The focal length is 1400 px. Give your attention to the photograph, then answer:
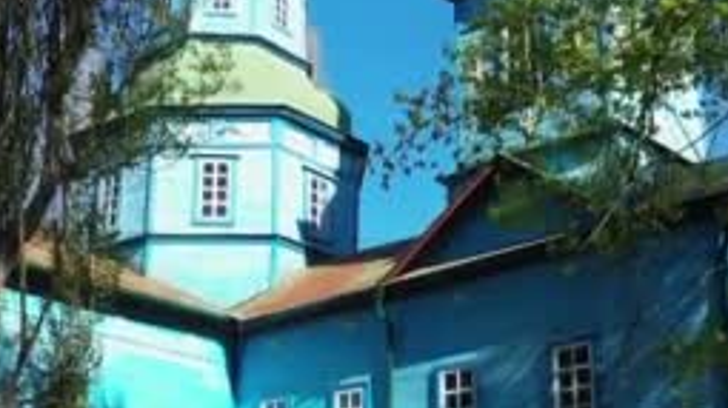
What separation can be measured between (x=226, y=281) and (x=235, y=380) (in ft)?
8.71

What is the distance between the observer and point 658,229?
13305 mm

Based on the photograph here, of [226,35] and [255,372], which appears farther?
[226,35]

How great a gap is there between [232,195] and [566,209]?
9495 mm

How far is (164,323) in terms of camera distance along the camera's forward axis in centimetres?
2281

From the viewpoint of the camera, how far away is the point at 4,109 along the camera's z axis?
474 inches

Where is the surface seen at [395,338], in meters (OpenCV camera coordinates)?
(0.48, 2.05, 21.27)

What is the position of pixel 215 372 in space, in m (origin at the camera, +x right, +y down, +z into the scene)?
(-2.52, 2.86, 23.54)

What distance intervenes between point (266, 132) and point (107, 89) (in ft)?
45.6

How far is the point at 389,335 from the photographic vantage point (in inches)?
840

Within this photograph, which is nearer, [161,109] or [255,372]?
[161,109]

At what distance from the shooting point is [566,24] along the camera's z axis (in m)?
12.8

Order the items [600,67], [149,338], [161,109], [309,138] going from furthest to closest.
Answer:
1. [309,138]
2. [149,338]
3. [161,109]
4. [600,67]

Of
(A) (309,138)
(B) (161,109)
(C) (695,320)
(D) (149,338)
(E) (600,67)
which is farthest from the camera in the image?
(A) (309,138)

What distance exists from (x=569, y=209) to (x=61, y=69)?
7.78 metres

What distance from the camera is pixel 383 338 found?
70.5 feet

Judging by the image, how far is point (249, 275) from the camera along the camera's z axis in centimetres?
2597

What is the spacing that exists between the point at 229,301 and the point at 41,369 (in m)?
8.09

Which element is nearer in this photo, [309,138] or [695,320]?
[695,320]

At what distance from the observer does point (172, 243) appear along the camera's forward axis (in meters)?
26.0

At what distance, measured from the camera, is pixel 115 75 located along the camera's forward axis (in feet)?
43.1

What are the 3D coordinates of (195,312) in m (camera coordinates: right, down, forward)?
(-2.80, 1.80, 23.04)

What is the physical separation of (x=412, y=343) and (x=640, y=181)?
26.9 ft
